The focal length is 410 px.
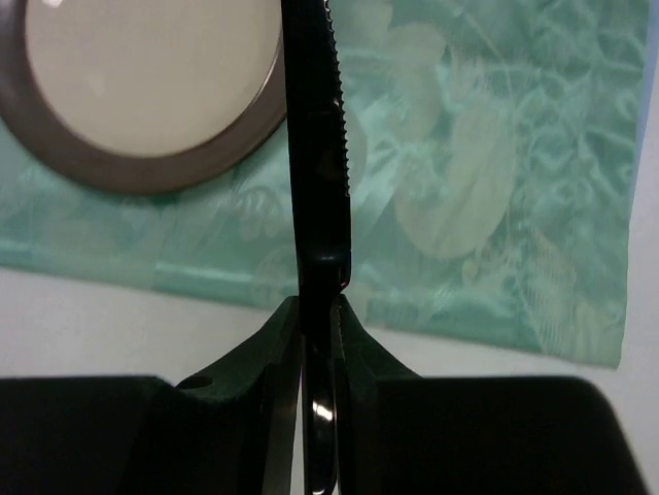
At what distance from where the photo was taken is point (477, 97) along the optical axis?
24.6cm

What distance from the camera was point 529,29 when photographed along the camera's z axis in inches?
9.47

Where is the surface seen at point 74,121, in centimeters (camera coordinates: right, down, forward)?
(-16.8, -8.5, 26.4)

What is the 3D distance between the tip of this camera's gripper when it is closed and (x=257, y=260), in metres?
0.118

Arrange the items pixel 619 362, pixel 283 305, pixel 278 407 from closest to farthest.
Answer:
pixel 278 407, pixel 283 305, pixel 619 362

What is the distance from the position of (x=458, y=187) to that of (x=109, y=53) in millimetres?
242

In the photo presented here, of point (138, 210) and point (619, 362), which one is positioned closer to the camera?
point (619, 362)

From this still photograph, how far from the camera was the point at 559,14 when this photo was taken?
0.238 m

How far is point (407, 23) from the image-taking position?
24.9cm

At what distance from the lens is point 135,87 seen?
0.867ft

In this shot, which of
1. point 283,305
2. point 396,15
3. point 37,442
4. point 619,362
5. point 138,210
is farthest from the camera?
point 138,210

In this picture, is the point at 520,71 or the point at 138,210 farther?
the point at 138,210

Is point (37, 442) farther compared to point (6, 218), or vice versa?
point (6, 218)

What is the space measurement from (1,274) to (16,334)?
0.045 metres

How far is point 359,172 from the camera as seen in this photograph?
25.6 centimetres

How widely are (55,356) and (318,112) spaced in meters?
0.277

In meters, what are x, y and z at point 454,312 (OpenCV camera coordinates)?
(0.073, 0.037, 0.241)

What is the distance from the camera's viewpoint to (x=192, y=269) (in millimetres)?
263

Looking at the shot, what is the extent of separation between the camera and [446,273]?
0.244 metres

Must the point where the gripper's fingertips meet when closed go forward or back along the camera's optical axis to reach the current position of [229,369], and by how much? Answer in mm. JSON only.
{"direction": "back", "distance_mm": 68}

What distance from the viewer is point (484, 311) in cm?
23.8

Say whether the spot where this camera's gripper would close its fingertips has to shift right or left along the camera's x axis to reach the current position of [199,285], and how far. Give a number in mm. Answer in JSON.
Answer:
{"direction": "left", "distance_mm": 80}

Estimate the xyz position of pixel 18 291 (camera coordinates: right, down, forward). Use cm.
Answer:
(-22.6, 2.9, 28.9)

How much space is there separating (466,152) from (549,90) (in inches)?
2.35

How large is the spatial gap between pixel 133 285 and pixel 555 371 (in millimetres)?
281

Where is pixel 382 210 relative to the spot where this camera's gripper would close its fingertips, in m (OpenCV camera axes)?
(0.037, -0.044, 0.104)

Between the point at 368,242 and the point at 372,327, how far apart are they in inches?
2.15
